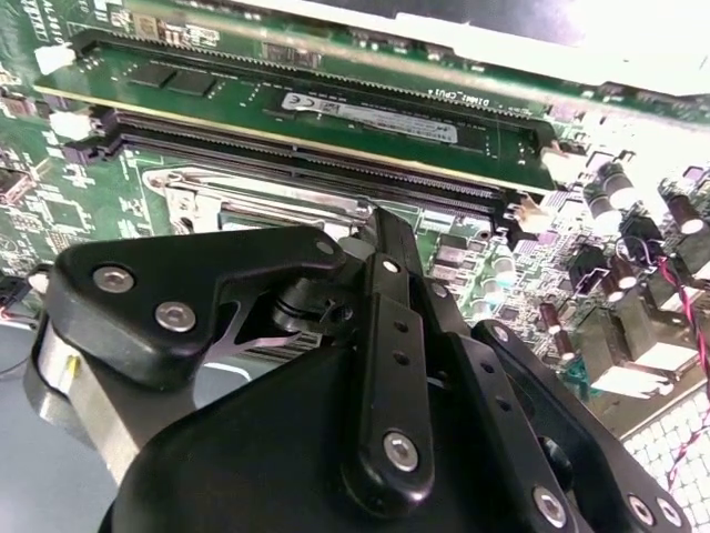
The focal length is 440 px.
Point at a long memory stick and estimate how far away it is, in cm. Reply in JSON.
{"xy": [334, 110], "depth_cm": 11.9}
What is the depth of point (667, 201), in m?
0.144
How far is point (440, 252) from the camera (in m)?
0.165
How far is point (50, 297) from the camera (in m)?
0.069
